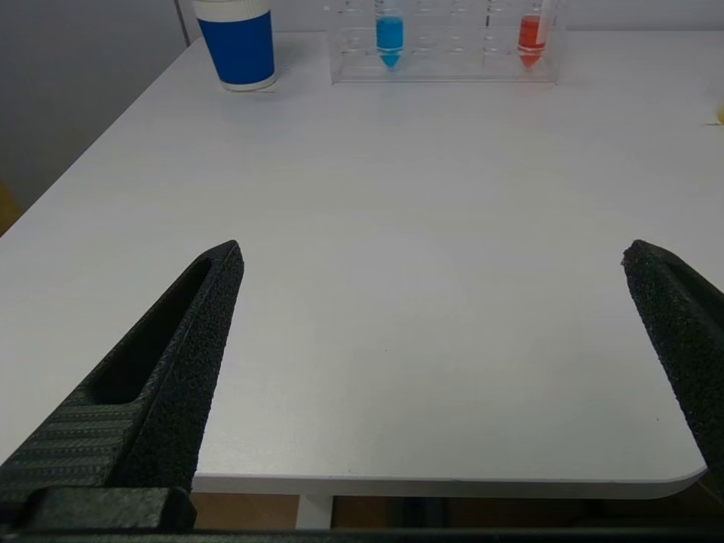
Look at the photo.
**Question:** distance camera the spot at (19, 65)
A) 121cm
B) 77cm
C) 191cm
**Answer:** B

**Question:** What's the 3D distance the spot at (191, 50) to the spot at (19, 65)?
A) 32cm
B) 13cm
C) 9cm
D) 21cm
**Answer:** A

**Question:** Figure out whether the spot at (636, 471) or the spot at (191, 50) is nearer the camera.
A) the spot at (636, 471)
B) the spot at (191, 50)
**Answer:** A

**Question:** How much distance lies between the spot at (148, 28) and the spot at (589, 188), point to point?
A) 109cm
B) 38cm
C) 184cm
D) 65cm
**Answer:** D

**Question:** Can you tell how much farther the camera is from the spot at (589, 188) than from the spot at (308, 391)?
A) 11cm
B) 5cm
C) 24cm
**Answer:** A

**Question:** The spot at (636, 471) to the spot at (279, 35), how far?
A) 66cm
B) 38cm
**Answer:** A

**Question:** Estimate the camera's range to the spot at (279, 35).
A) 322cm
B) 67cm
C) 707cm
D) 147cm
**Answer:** B

